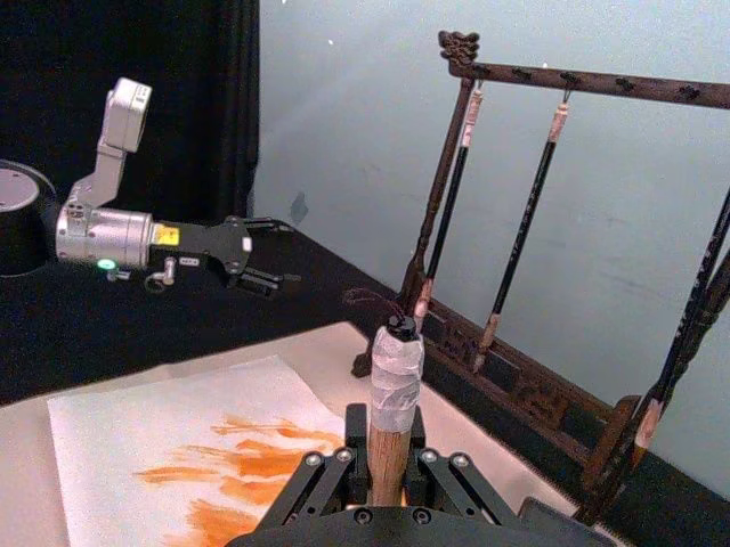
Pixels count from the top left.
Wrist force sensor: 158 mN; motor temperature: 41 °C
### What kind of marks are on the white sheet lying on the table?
It has streaky orange brush strokes on it.

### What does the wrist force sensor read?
The wrist force sensor reads 158 mN.

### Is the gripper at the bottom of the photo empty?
No, it is holding a wooden handle with white wrapping around it.

### Can you see whether point [389, 476] or point [40, 256] is farther from the camera?
point [40, 256]

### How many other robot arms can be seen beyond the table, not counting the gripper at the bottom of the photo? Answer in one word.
One

### distance from camera to the brush at pixel [391, 417]? Write numbers in words.
twelve centimetres

